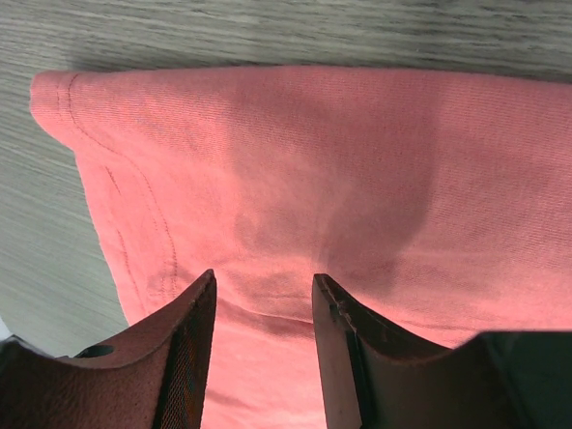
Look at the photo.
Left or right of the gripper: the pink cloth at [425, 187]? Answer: The pink cloth? right.
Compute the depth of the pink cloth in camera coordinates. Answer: 4.3 inches from the camera.
